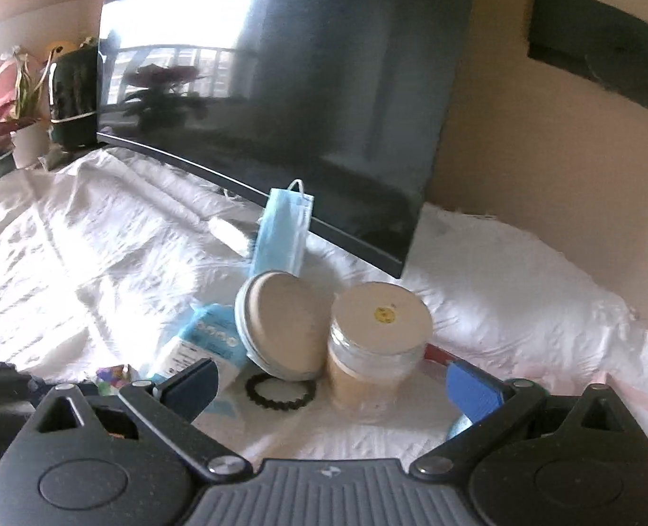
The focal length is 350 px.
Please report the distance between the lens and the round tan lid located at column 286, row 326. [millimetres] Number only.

283

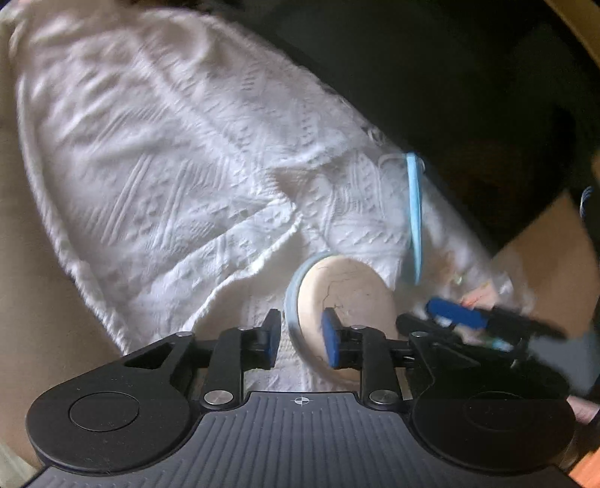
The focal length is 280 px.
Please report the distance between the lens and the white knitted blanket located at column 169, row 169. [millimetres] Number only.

210

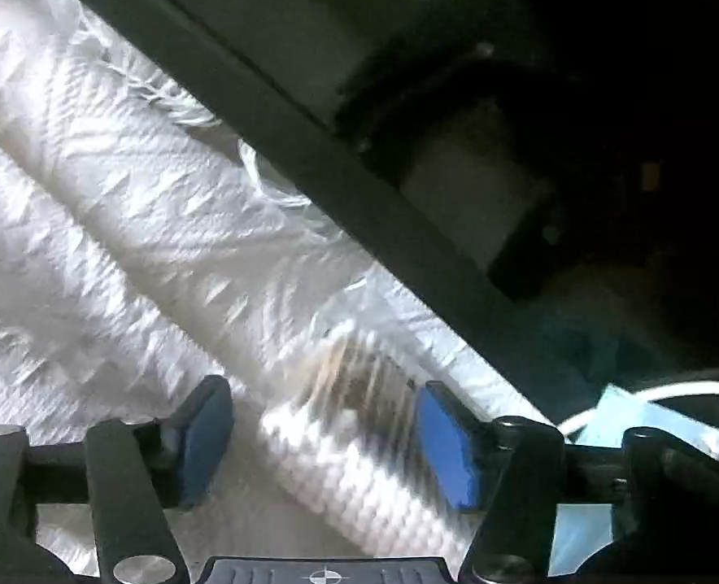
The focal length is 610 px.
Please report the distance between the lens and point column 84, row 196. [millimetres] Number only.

156

